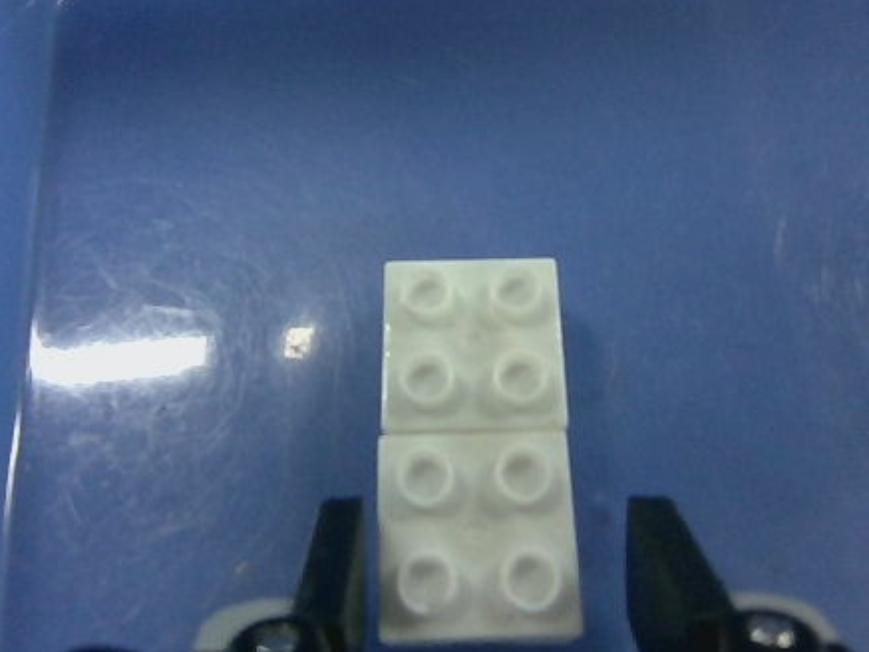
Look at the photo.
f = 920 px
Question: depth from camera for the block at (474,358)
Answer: approximately 163 millimetres

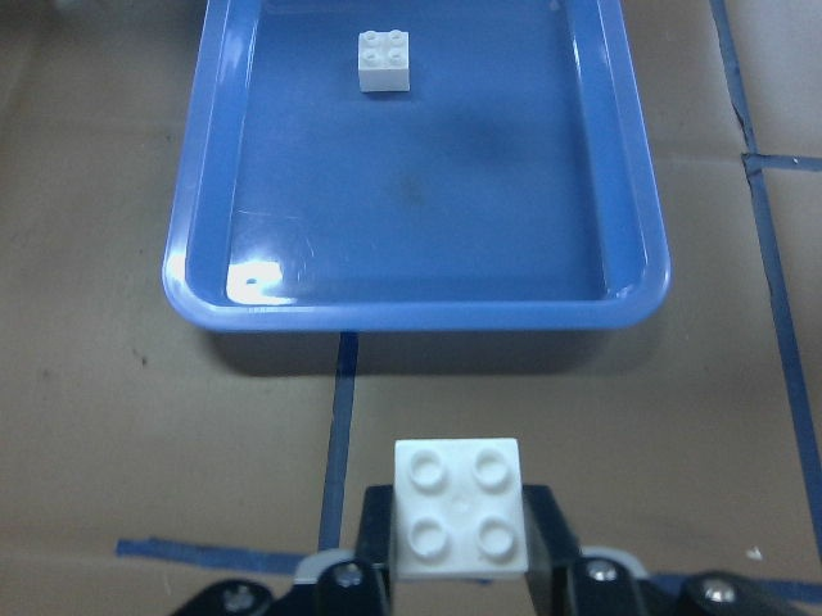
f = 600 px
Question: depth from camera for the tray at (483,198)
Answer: approximately 360 millimetres

